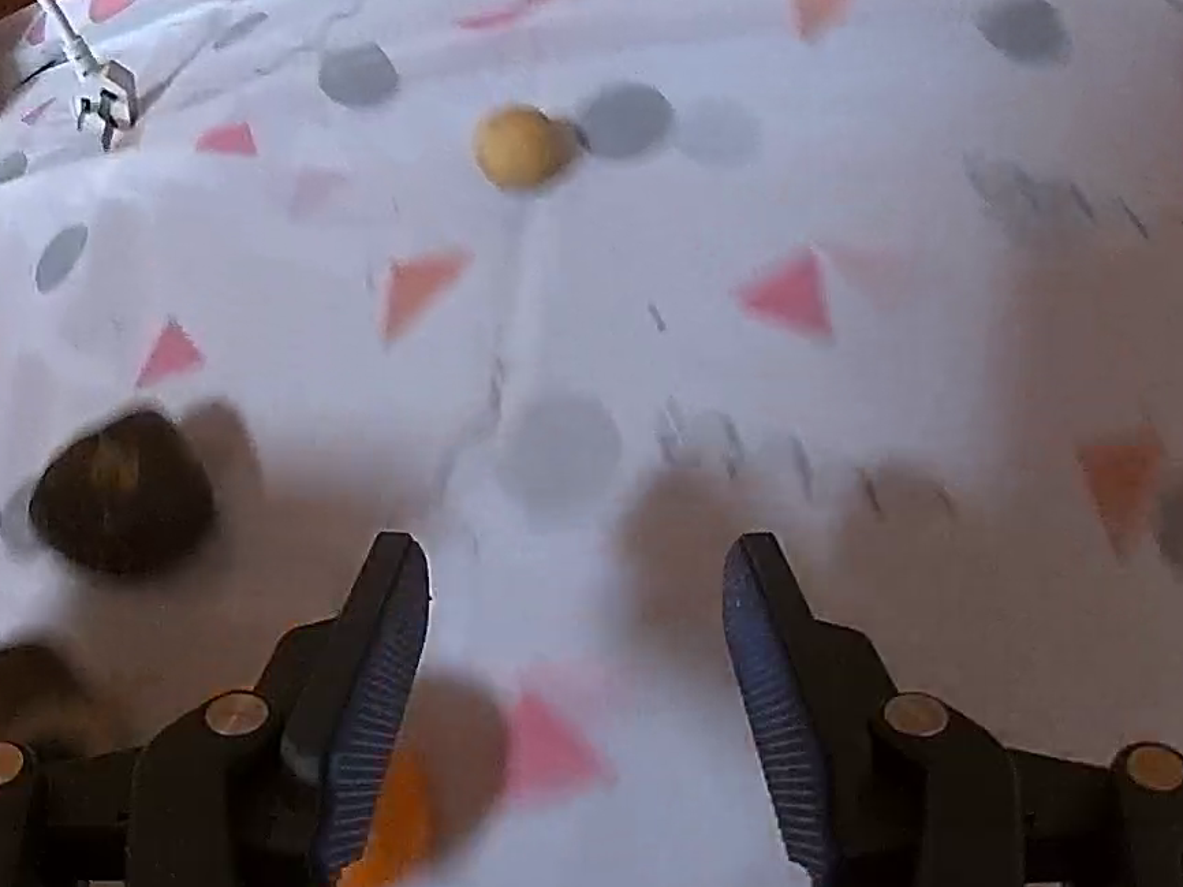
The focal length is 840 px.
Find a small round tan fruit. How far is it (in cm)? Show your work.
Location: (519, 148)
Edge pixels: (474, 148), (571, 148)
Size in pixels = 571 - 474 = 97 px
Physical size ≈ 2.9 cm
Distance = focal length · physical size / size in pixels = 840 · 2.9 / 97 = 25.1 cm
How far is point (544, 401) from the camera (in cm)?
20.6
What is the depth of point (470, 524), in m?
0.19
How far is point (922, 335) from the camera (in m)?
0.19
